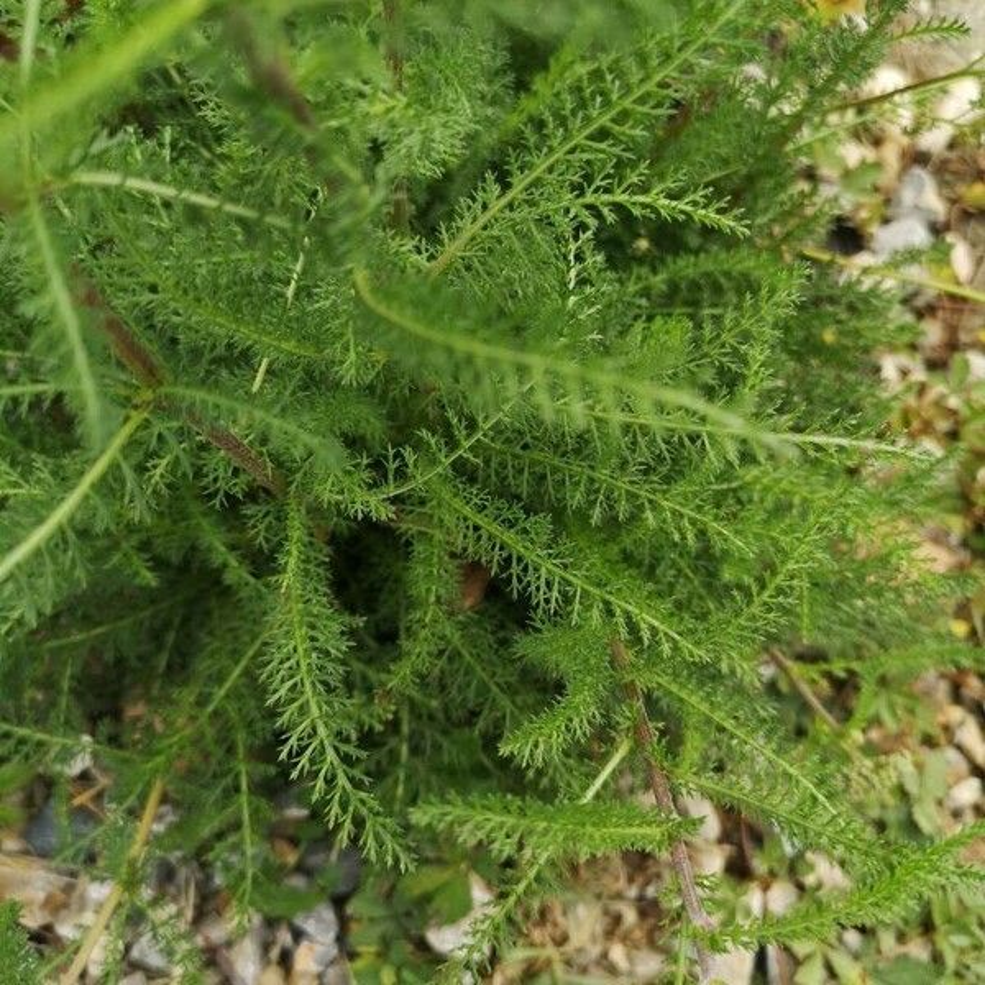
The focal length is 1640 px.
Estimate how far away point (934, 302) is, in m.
0.648
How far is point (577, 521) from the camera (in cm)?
49.0
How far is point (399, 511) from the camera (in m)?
0.497
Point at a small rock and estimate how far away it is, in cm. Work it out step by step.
Location: (462, 926)
Edge pixels: (435, 952), (488, 887)
Size in pixels = √((488 - 435)² + (952 - 887)²) = 84 px
Real size ≈ 2.7 cm
Distance from the camera = focal length · real size / size in pixels = 1640 · 2.7 / 84 = 52.7 cm
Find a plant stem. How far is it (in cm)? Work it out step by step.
Location: (662, 800)
Edge pixels: (616, 639), (708, 977)
Size in pixels = √((708 - 616)² + (977 - 639)²) = 350 px
Real size ≈ 9.6 cm
Distance from the camera = focal length · real size / size in pixels = 1640 · 9.6 / 350 = 45.0 cm
